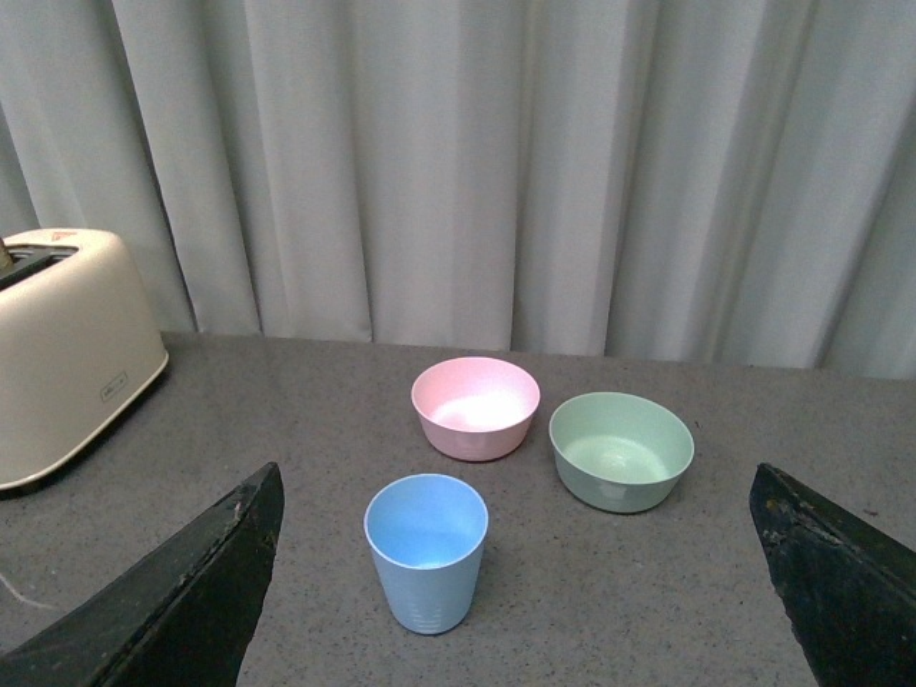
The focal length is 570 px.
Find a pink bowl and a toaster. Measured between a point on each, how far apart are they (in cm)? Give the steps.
Pink bowl: at (475, 404), depth ~ 58.6 cm
Toaster: at (80, 339), depth ~ 50.7 cm
Difference across the image ~ 36.3 cm
Depth difference = 58.6 - 50.7 = 7.9 cm
Distance = sqrt(difference across the image**2 + depth difference**2) = sqrt(36.3**2 + 7.9**2) = 37.1 cm
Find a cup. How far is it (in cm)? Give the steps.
Position in the image: (424, 523)
Edges: (425, 474), (425, 633)
Apparent size = 633 - 474 = 159 px
Real size ~ 10.1 cm
Distance from the camera = focal length * real size / apparent size = 570 * 10.1 / 159 = 36.2 cm
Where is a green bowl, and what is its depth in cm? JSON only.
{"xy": [621, 447], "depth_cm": 52.6}
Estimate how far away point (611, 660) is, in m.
0.358
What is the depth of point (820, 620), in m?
0.083
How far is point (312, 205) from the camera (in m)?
0.608
